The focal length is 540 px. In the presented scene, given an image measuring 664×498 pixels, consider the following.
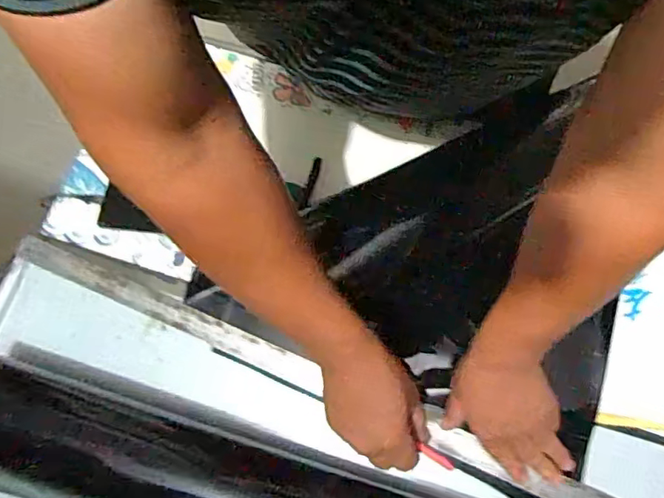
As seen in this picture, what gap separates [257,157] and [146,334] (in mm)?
362

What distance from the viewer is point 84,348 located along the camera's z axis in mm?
680

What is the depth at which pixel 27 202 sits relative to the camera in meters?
0.739

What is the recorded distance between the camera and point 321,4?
0.293 meters

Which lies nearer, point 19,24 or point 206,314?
point 19,24

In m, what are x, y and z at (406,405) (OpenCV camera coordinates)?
(0.069, 0.143, 0.494)

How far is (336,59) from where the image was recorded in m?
0.370

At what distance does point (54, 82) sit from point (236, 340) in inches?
15.29

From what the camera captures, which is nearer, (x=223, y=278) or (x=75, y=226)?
(x=223, y=278)

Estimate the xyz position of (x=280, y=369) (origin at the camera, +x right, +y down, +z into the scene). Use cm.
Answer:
(-5.7, 14.0, 64.9)

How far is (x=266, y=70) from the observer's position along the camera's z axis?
2.443ft

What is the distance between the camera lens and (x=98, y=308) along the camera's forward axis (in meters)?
0.694

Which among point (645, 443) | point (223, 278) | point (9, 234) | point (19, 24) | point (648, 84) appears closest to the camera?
point (648, 84)

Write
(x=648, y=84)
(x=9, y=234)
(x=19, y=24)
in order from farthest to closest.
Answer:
(x=9, y=234) > (x=19, y=24) > (x=648, y=84)

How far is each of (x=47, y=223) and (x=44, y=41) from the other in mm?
462

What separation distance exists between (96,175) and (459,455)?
22.23 inches

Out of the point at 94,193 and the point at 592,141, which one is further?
the point at 94,193

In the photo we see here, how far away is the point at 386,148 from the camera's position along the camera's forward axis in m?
0.677

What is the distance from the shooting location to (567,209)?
33.7 cm

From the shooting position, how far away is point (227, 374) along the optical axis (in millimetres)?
700

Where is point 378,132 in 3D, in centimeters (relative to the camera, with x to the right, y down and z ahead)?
(6.1, -15.0, 68.9)

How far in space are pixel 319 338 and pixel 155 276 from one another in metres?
0.302

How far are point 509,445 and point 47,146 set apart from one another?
26.62 inches
